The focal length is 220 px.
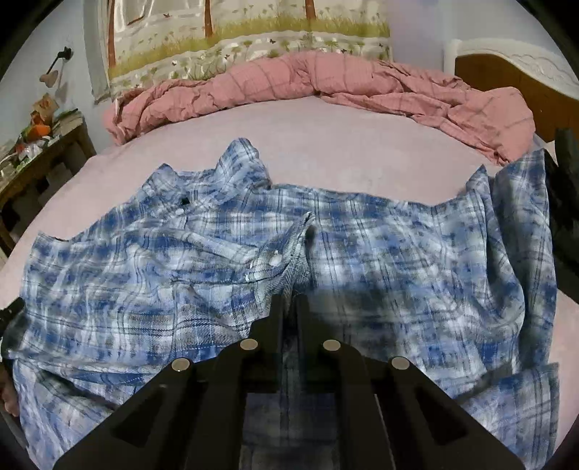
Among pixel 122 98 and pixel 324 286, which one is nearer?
pixel 324 286

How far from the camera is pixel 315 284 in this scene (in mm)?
165

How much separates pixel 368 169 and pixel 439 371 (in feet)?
0.884

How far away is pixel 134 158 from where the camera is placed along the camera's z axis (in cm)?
48.5

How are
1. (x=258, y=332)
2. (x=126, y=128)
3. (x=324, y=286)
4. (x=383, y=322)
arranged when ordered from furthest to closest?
(x=126, y=128) → (x=324, y=286) → (x=383, y=322) → (x=258, y=332)

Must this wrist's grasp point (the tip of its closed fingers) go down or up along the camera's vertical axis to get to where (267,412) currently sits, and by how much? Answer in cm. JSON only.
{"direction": "down", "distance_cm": 6.1}

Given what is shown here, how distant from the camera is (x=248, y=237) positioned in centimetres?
21.1

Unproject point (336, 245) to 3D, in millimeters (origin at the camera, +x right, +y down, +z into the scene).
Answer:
(43, 1, 191)

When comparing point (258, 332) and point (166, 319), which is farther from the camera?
point (166, 319)

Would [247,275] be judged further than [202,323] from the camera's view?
Yes

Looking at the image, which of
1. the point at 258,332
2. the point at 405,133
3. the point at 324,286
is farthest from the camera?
the point at 405,133

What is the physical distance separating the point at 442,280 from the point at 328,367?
0.126 meters

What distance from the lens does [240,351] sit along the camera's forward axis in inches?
2.90

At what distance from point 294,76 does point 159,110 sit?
21.68 inches

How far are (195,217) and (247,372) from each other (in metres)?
0.207

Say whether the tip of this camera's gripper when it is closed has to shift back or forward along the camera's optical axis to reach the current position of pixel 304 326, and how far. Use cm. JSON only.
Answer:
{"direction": "back", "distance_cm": 3.7}

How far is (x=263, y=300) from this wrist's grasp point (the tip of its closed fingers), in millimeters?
33

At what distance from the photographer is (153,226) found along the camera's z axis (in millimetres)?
229

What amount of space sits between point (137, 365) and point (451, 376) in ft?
0.722

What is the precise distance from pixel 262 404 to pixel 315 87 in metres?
0.900

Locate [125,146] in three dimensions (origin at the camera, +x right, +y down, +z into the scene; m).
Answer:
(-0.644, -0.390, 0.648)

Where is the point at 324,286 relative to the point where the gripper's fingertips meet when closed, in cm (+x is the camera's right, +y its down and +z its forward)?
(2.7, -0.5, 3.4)

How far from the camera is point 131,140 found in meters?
0.699

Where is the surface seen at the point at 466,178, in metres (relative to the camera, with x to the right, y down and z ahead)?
(0.298, -0.109, 0.268)

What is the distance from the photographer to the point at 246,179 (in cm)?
25.5

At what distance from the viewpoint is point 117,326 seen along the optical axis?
143 millimetres

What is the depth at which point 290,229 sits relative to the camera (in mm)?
208
